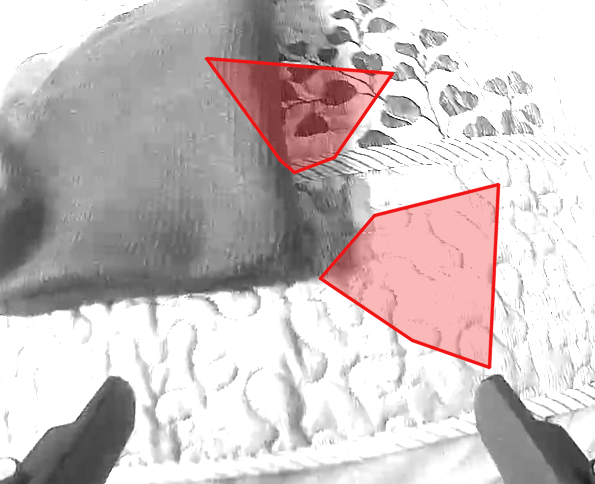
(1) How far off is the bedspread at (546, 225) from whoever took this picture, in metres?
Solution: 0.209
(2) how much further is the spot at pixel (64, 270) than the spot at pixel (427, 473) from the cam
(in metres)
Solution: 0.033
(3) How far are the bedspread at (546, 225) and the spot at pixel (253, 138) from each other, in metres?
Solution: 0.166
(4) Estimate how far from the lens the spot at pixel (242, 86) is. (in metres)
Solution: 0.222
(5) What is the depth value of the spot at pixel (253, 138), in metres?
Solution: 0.211
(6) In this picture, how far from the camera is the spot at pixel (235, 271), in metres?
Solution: 0.197
